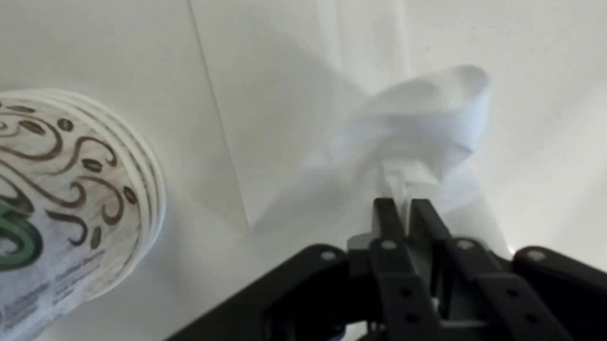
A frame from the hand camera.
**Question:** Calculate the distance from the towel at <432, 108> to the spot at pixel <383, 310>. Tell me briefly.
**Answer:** Best guess: 0.102 metres.

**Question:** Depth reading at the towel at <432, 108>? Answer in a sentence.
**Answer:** Its depth is about 0.169 metres.

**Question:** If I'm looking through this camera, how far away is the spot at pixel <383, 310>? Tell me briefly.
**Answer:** About 0.089 metres from the camera.

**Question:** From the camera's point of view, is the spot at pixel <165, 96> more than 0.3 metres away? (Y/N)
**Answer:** N

